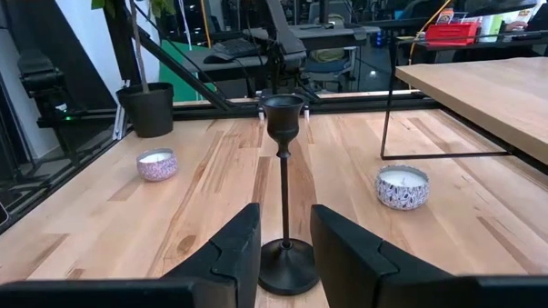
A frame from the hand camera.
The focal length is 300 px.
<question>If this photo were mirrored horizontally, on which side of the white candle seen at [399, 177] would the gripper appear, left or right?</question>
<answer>Right.</answer>
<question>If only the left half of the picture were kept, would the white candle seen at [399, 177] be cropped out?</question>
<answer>Yes.</answer>
